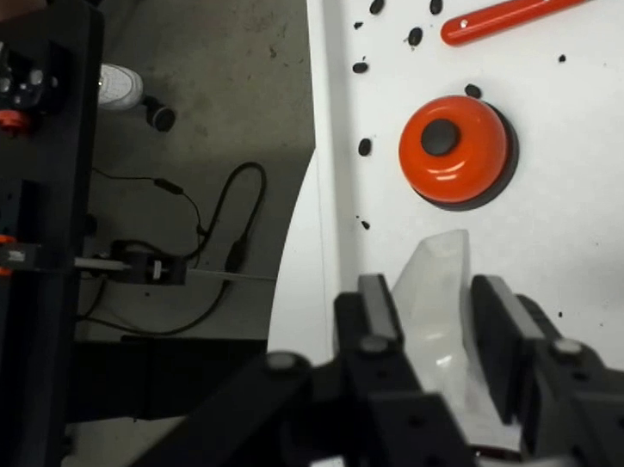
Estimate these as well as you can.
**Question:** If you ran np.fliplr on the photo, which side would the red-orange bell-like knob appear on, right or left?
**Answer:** left

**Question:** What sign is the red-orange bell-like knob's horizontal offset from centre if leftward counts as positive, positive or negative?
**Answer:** negative

